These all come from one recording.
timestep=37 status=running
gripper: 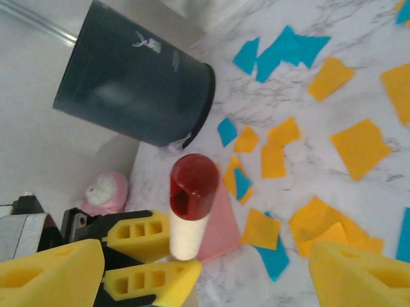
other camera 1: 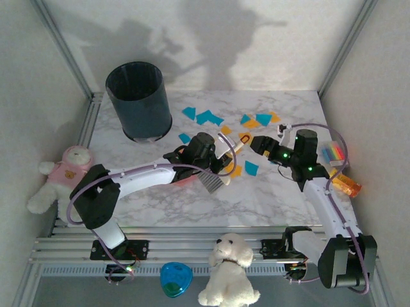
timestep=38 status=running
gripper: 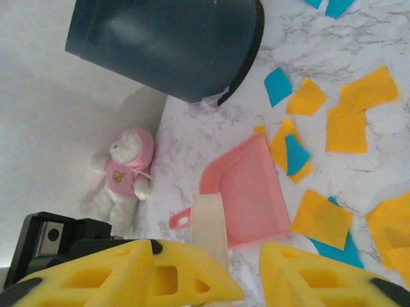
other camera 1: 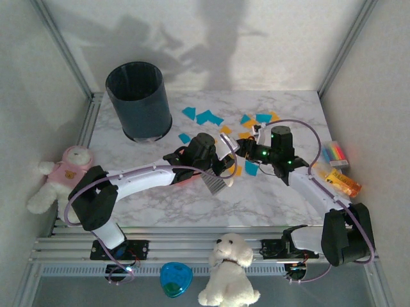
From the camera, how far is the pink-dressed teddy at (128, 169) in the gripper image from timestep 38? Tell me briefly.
Around 66.5 centimetres.
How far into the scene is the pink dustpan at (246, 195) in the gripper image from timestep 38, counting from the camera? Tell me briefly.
I'd estimate 35.5 centimetres.
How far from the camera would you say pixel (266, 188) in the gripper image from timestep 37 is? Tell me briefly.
34.8 centimetres.
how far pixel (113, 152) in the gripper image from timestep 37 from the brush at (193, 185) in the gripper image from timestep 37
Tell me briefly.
Estimated: 78.6 centimetres.
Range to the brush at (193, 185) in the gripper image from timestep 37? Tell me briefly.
The depth is 11.3 centimetres.
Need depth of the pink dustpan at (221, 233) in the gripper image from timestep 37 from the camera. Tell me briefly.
The pink dustpan at (221, 233) in the gripper image from timestep 37 sits about 39.2 centimetres away.
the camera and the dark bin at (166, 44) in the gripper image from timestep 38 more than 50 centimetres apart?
No.
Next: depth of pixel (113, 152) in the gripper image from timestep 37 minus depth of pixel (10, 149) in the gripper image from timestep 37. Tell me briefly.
Looks like 16.6 centimetres.
